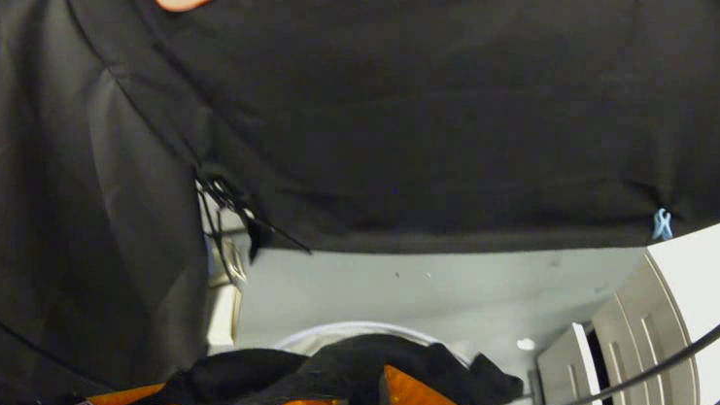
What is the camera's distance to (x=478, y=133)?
2.500 ft

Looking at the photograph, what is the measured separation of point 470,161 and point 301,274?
2.612 ft

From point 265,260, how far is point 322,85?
899 mm

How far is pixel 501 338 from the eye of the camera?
85.6 cm

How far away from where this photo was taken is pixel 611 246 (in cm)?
100.7

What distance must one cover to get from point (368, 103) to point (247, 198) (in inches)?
22.51

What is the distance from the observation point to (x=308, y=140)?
0.840 meters

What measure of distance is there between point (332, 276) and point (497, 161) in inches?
29.70

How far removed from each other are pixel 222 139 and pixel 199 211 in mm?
339

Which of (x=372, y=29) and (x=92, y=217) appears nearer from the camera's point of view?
(x=372, y=29)

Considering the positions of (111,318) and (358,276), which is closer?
(111,318)

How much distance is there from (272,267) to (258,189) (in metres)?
0.443

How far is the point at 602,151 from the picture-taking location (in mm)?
724

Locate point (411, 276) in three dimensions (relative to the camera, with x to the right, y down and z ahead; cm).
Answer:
(19.2, 30.8, 110.8)

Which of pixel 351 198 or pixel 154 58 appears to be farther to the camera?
pixel 351 198

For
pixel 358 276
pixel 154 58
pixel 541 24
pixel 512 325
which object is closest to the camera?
pixel 541 24

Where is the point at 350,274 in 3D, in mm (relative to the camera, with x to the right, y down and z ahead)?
(-37, 311, 1155)

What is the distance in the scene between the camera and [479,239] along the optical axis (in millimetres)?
1079

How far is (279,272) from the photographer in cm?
122.3

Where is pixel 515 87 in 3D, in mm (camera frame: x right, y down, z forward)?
(376, -323, 645)

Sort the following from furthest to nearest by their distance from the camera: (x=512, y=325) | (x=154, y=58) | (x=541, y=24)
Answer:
(x=512, y=325)
(x=154, y=58)
(x=541, y=24)

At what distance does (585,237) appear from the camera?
1.003 metres

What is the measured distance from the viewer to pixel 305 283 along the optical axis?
115.5 centimetres
